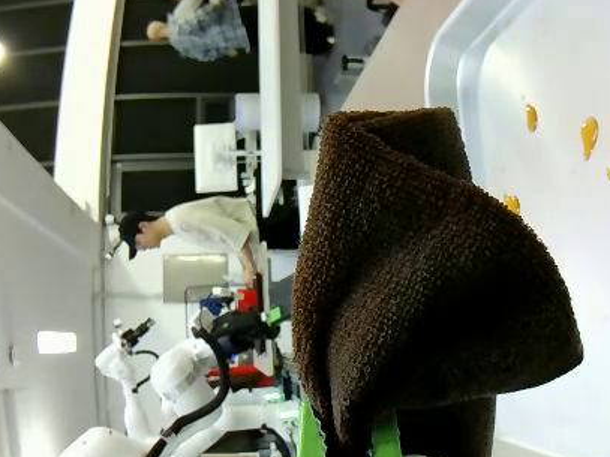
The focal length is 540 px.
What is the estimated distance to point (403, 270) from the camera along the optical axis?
0.373 ft

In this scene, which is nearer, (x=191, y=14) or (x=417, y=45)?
(x=417, y=45)

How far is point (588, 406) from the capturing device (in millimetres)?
287

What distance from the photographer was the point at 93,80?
5.58 meters

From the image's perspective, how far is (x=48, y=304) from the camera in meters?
4.05

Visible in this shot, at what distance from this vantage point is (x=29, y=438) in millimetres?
3243

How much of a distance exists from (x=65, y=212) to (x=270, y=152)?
129.10 inches

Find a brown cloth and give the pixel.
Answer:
(426, 280)

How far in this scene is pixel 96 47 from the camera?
221.10 inches

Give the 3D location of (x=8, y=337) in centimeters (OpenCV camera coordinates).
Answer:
(-196.2, 68.5, 319.0)

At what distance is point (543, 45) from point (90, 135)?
581.6 cm

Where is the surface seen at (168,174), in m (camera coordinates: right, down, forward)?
(-1.519, -0.611, 5.965)

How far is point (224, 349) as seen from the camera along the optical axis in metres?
1.15

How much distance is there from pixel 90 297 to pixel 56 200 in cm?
126.9

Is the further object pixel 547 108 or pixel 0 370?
pixel 0 370

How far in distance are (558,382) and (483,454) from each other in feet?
0.71

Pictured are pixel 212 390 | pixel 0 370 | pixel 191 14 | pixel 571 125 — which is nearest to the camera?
pixel 571 125

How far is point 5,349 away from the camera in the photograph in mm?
3123
